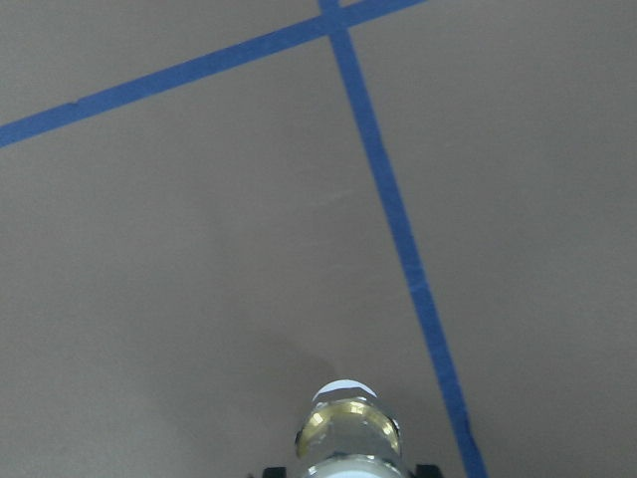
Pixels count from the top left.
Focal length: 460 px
- Estimate how far from the lens the spot at (x=254, y=64) is. I need it in cm. Leave out the unit.
= 25.5
- How far is the spot at (x=129, y=186) from where the picture was taken, in cm? Leave out the unit.
= 26.0
- At what distance from the camera does the spot at (x=136, y=59) appear, in cm? Leave out the unit.
= 25.6
- From this vantage point, how far off is the spot at (x=394, y=121), in cm? Leave out the unit.
= 25.7
- Report the depth value at the spot at (x=537, y=464). I need it in cm. Leave out the unit.
= 26.9
